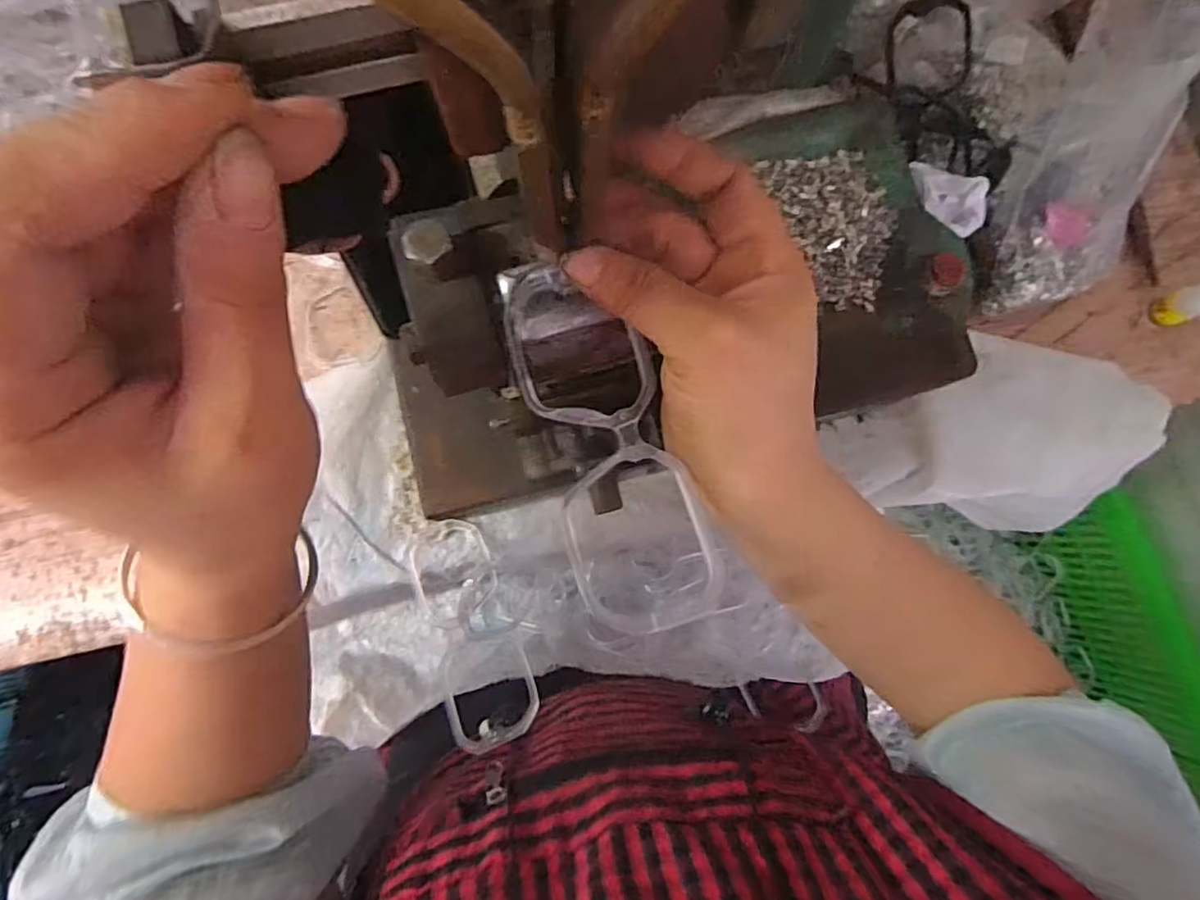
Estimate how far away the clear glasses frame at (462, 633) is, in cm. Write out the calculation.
Edge pixels: (445, 520), (505, 744)
Actual size ≈ 15.2 cm
Size in pixels = √((505 − 445)² + (744 − 520)²) = 232 px
Focal length ≈ 620 px
Depth = focal length × actual size ÷ size in pixels = 620 × 15.2 ÷ 232 = 40.6 cm
